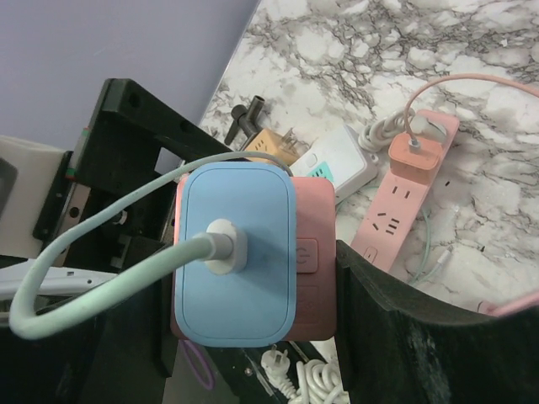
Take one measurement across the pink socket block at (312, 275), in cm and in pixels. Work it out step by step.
Physical size ≈ 5.7 cm
Endpoints: (310, 340), (317, 178)
Size in pixels = √((317 − 310)² + (340 − 178)²) = 162 px
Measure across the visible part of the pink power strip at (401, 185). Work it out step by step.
Physical size ≈ 4.4 cm
Endpoints: (384, 177), (425, 197)
Size in pixels = √((425 − 384)² + (197 − 177)²) = 46 px
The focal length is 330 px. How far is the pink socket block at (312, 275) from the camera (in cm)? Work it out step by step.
Distance = focal length × physical size / size in pixels = 330 × 5.7 / 162 = 11.6 cm
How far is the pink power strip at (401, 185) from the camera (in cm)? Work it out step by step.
Distance = focal length × physical size / size in pixels = 330 × 4.4 / 46 = 31.6 cm
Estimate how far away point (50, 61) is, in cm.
54.8
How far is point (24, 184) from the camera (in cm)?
15.8
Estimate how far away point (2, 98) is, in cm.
53.7
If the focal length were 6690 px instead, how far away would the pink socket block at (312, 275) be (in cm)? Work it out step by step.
Distance = focal length × physical size / size in pixels = 6690 × 5.7 / 162 = 235.4 cm
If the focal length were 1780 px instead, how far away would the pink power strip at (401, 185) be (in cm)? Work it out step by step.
Distance = focal length × physical size / size in pixels = 1780 × 4.4 / 46 = 170.3 cm
